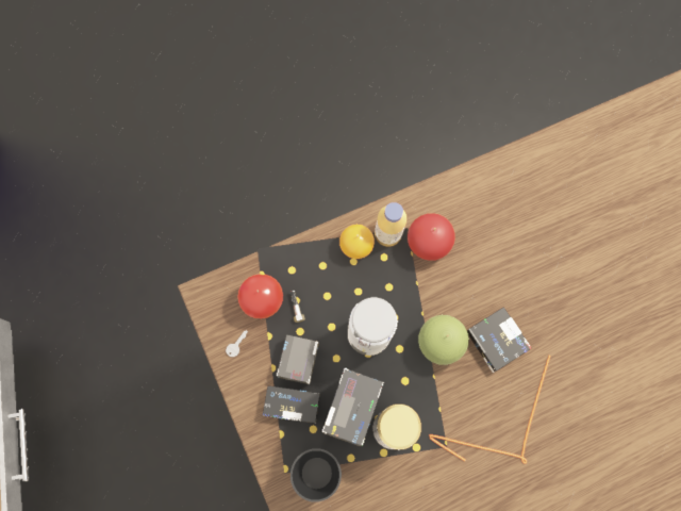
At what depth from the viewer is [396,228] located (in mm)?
1150

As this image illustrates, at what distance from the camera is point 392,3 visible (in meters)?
2.266

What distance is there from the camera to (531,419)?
115.9cm

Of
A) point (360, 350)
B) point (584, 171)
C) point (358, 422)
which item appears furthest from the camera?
point (584, 171)

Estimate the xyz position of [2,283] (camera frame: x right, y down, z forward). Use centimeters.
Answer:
(-96.2, 8.0, 200.2)

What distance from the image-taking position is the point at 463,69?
220.6 centimetres

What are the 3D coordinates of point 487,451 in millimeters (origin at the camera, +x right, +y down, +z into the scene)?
(245, 327, 1148)

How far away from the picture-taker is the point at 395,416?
1.041 m

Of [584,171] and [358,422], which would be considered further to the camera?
[584,171]

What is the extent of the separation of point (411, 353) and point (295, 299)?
8.68 inches

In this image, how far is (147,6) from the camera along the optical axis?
7.375 ft

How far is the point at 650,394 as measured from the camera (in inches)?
46.31

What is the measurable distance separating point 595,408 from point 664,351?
163 mm

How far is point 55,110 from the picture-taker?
7.045 ft

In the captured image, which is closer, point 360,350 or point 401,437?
point 401,437

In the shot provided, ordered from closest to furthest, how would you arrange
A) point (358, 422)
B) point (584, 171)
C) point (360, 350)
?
point (358, 422)
point (360, 350)
point (584, 171)

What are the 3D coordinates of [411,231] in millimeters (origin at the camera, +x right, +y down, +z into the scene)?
(122, -41, 1189)

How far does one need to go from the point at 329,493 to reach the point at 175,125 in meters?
1.408

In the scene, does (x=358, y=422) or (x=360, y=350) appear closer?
(x=358, y=422)

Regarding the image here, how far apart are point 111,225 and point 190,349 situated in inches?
17.50

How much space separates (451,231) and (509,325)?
0.188m

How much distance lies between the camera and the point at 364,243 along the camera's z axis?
1.186 meters

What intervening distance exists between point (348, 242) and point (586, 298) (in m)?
0.436
